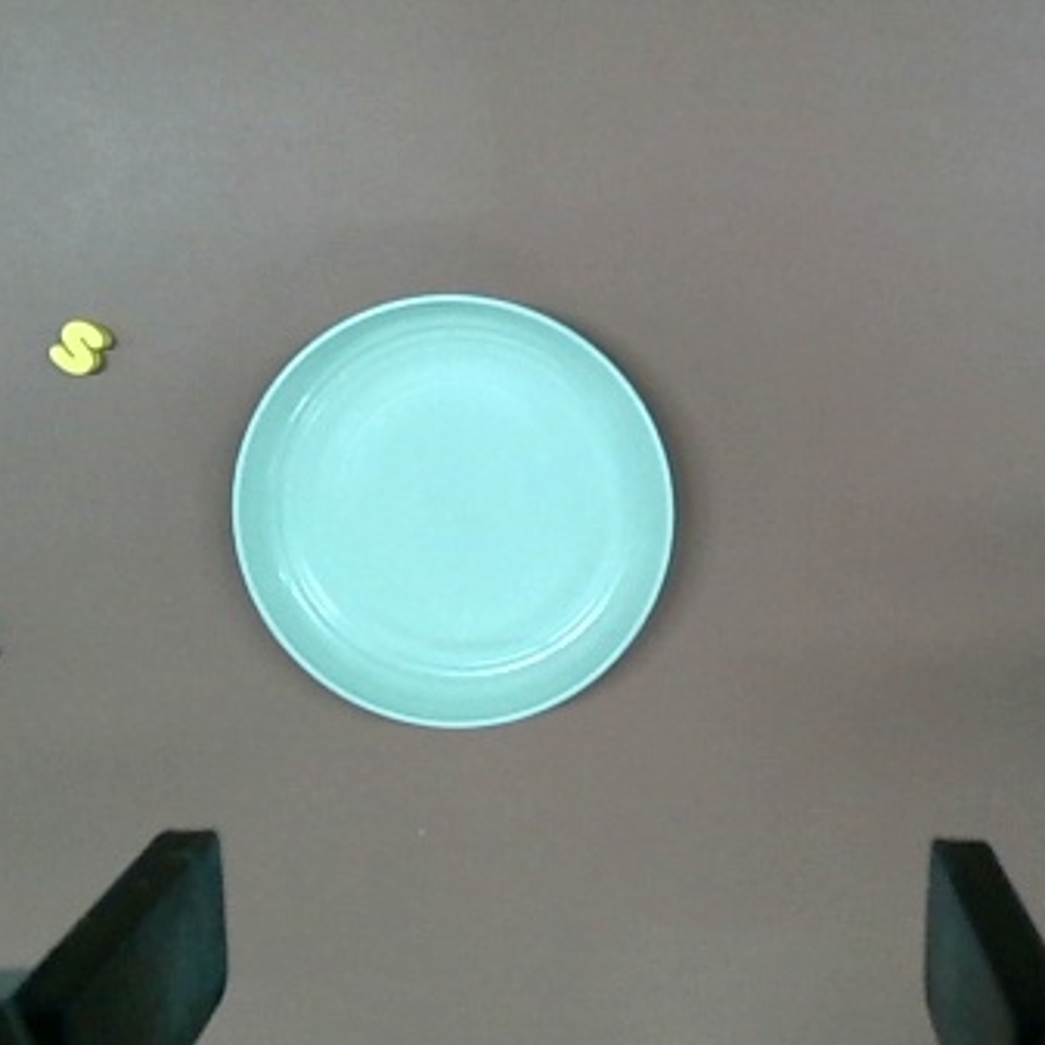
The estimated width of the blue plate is 20 centimetres.
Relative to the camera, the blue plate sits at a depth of 56 centimetres.
